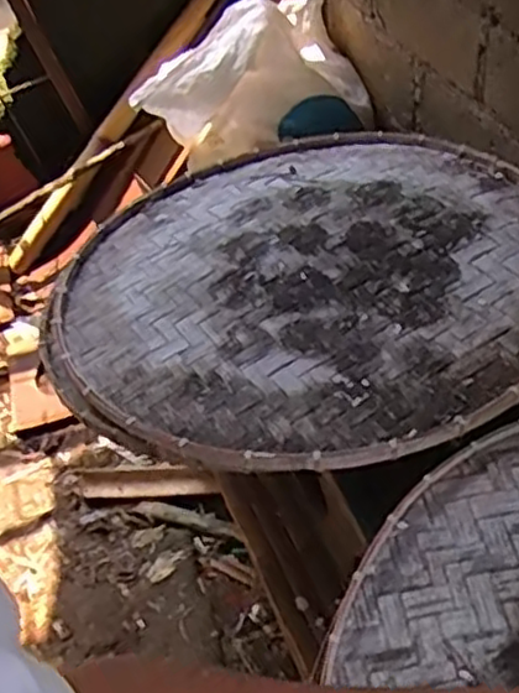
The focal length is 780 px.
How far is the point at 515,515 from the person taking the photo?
79.5cm

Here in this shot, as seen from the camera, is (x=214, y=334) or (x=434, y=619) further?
(x=214, y=334)

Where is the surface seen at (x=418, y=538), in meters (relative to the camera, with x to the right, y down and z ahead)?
(0.159, 0.191, 0.787)

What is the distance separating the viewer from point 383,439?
834 mm

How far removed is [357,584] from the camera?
0.761 metres

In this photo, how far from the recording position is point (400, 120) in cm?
148.2

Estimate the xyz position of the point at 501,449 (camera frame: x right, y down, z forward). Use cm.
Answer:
(25.9, 11.0, 83.2)

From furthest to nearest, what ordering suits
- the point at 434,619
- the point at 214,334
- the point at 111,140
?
the point at 111,140 → the point at 214,334 → the point at 434,619

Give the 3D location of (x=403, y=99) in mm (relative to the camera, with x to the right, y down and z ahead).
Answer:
(273, -467, 1446)

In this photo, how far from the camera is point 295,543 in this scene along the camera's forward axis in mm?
1087

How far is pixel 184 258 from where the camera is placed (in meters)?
1.094

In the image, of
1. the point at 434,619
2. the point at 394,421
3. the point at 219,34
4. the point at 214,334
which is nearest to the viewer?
the point at 434,619

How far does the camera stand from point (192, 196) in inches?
48.87

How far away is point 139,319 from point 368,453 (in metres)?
0.367

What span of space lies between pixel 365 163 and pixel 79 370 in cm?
55.7

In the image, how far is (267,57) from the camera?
1357mm

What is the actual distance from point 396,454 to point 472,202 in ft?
1.492

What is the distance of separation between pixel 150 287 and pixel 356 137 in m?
0.481

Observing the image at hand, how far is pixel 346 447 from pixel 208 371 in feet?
0.648

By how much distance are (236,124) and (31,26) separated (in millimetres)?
559

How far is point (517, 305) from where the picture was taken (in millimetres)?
956

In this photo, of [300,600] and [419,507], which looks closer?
[419,507]

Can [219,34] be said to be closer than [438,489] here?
No
